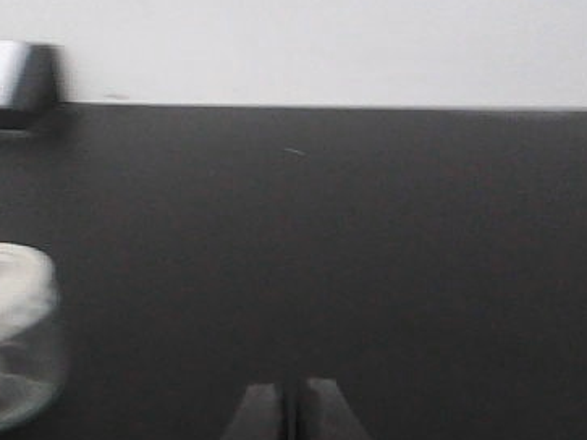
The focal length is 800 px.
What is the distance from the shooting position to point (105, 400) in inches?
17.82

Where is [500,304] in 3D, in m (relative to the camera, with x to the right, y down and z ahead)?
(0.135, 0.056, 0.523)

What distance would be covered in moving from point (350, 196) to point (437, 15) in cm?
25.0

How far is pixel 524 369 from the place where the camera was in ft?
1.521

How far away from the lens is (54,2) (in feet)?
2.837

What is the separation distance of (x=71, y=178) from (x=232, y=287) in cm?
24.8

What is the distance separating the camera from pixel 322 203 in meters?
0.664

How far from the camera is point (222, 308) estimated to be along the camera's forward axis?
1.742 ft

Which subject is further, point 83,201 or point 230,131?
point 230,131

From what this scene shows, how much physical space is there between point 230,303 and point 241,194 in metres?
0.165

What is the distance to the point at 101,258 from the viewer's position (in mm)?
599

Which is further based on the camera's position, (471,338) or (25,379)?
(471,338)

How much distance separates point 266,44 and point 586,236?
0.404m

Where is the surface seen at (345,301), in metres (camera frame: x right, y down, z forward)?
(0.035, 0.055, 0.533)

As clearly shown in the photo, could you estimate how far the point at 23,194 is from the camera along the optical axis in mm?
700

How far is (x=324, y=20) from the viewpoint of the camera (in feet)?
2.720

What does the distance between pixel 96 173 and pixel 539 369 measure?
44.1 cm

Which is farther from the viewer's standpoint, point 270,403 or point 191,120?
point 191,120

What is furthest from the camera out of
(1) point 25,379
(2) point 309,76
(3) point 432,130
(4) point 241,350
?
(2) point 309,76

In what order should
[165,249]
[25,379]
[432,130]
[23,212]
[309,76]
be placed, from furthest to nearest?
[309,76]
[432,130]
[23,212]
[165,249]
[25,379]

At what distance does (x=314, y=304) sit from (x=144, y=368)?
0.121 meters

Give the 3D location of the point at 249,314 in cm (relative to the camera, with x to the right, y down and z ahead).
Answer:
(-2.9, 6.2, 52.4)

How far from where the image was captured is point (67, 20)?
87.2cm
